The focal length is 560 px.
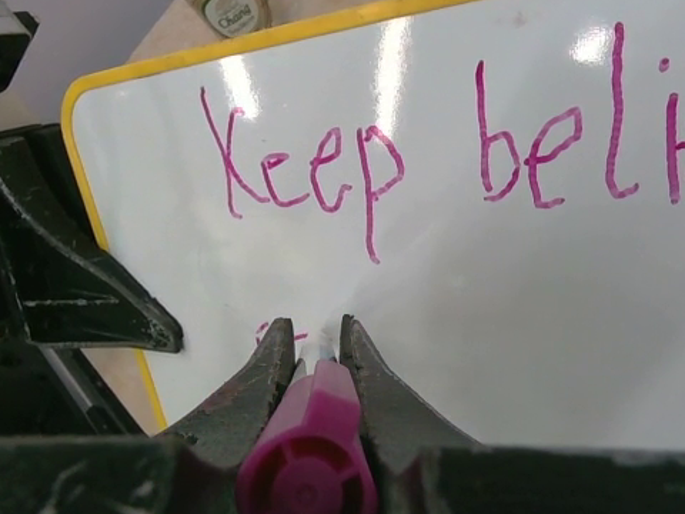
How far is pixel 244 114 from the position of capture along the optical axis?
20.0cm

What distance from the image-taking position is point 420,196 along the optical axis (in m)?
0.180

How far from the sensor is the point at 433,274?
0.616ft

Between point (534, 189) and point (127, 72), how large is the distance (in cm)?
16.0

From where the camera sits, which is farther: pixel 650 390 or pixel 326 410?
pixel 650 390

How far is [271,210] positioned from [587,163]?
110 millimetres

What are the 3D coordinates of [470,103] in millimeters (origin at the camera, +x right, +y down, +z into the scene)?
(37, -45, 163)

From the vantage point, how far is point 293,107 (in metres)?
0.190

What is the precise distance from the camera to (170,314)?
0.260m

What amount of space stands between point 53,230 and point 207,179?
8.7 centimetres

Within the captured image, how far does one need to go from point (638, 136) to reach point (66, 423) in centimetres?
46.0

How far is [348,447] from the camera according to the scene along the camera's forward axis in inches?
2.64

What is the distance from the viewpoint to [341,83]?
179 millimetres

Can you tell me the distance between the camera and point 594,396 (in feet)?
0.575

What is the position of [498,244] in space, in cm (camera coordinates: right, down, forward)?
(4.8, -0.4, 17.4)

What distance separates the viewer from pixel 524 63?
0.499 feet

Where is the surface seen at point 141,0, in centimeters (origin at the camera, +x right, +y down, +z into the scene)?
(-24.7, -31.6, 68.0)

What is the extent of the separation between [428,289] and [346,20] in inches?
3.55

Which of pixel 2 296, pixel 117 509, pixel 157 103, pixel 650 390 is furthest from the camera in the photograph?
pixel 2 296

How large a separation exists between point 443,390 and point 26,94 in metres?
0.638

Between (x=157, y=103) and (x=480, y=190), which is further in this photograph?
(x=157, y=103)

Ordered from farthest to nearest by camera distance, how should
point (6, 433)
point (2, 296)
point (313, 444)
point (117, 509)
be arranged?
point (6, 433)
point (2, 296)
point (313, 444)
point (117, 509)

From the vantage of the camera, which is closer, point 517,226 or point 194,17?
point 517,226
